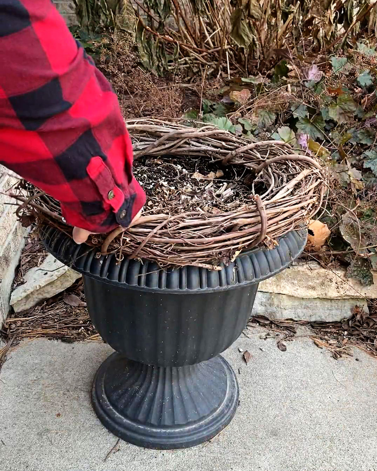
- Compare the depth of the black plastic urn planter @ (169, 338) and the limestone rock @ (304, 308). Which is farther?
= limestone rock
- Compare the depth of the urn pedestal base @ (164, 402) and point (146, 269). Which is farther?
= urn pedestal base @ (164, 402)
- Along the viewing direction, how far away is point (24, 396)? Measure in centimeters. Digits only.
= 120.7
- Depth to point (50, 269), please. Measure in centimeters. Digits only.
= 140.3
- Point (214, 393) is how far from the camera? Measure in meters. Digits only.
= 1.193
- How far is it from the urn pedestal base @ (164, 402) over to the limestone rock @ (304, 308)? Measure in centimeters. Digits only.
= 41.2
